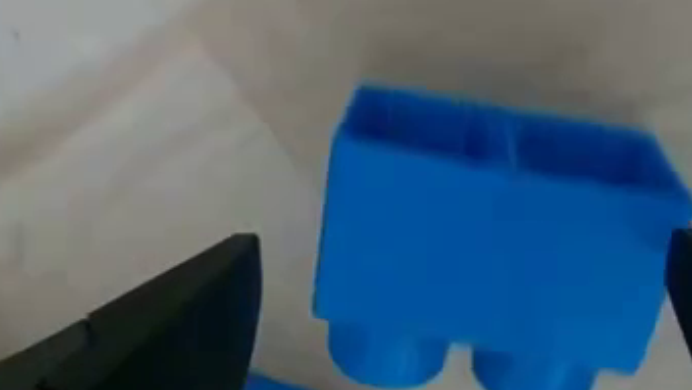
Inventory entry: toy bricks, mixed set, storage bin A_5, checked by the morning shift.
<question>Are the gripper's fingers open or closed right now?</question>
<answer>The gripper is open, with its fingers spread apart.</answer>
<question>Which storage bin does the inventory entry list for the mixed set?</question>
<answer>The entry lists storage bin A_5.</answer>
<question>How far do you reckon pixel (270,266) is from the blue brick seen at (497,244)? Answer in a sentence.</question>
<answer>It comes to 81 mm.</answer>
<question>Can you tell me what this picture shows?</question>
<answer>A blue toy brick with its round studs toward the bottom of the picture sits on a pale surface, with dark gripper fingers at the left and right edges and a bit of something else blue at the bottom.</answer>
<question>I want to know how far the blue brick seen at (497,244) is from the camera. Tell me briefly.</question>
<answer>Approximately 112 mm.</answer>
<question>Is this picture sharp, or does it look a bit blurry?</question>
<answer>It looks a bit soft and blurry.</answer>
